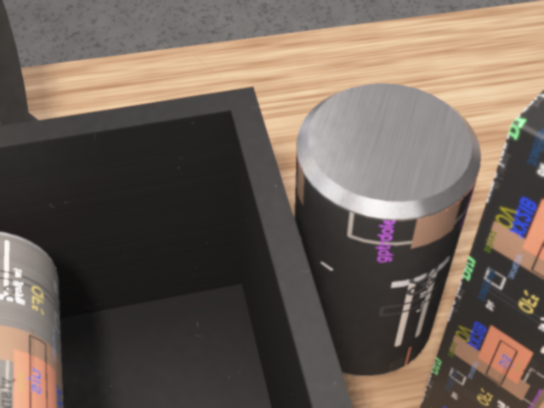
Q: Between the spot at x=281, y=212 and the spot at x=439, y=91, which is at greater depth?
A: spot at x=439, y=91
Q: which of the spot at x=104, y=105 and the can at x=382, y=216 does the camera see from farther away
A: spot at x=104, y=105
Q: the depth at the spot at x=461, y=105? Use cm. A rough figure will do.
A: 47
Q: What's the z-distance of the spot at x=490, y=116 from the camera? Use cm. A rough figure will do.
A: 46
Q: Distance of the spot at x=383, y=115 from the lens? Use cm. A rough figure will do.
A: 29
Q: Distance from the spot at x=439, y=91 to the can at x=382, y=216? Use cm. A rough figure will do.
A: 23
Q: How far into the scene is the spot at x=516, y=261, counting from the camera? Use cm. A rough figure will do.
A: 24
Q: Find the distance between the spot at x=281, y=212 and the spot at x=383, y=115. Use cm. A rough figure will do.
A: 6
